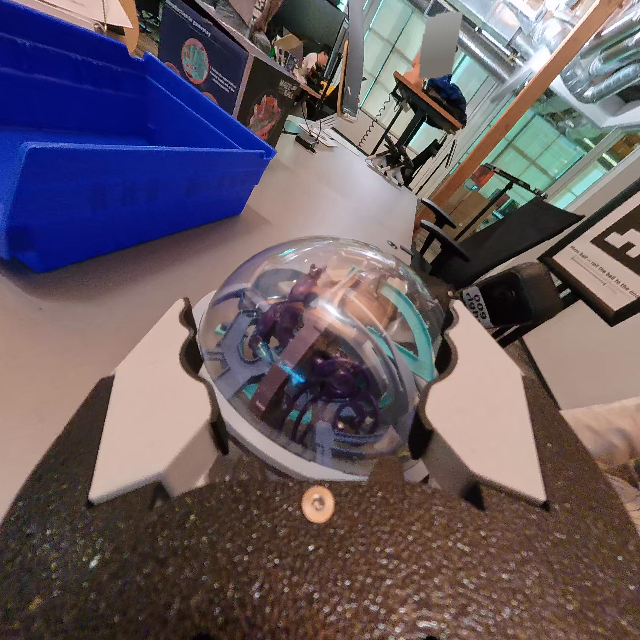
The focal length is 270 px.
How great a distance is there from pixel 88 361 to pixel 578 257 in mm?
894

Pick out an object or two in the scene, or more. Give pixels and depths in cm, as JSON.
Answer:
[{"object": "grey table", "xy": [311, 180], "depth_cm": 73.4}, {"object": "blue bin", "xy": [121, 156], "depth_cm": 18.1}]

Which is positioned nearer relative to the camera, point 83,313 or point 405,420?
point 405,420

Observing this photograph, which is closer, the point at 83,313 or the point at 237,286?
the point at 237,286

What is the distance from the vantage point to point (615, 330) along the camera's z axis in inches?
100.79

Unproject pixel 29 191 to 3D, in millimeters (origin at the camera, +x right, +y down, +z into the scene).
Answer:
(-165, -73, 152)

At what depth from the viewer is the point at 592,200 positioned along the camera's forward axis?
3054mm

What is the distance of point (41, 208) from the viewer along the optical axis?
0.541 feet

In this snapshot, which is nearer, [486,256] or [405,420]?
[405,420]

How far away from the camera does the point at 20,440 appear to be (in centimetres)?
14.0

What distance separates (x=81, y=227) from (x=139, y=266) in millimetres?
56

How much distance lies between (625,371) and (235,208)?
3.419 meters

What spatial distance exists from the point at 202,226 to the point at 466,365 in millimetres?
349

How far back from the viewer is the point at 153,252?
0.892 ft

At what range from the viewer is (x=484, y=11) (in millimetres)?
4188

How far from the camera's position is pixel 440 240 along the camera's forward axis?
1.012 metres

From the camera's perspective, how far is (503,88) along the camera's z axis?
16.369 ft

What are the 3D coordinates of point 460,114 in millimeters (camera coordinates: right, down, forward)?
(1237, -1802, 2358)
